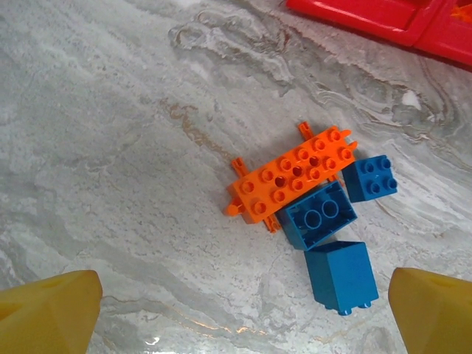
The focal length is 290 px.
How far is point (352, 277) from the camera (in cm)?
19.1
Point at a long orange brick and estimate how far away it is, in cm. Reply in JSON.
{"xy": [290, 172], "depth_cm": 20.6}
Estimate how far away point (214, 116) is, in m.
0.218
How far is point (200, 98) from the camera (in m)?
0.218
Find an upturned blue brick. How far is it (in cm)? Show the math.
Pixel: (321, 216)
Endpoints: (286, 235), (347, 197)
Span in pixels = sqrt((347 - 286)**2 + (235 - 197)**2) = 72 px
Physical span ~ 5.2 cm
Distance = focal length * physical span / span in pixels = 290 * 5.2 / 72 = 20.9 cm
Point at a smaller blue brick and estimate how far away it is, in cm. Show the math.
Pixel: (372, 177)
Endpoints: (346, 185), (392, 172)
Span in pixels = sqrt((392 - 346)**2 + (185 - 172)**2) = 48 px
Physical span ~ 3.7 cm
Distance = focal length * physical span / span in pixels = 290 * 3.7 / 48 = 22.4 cm
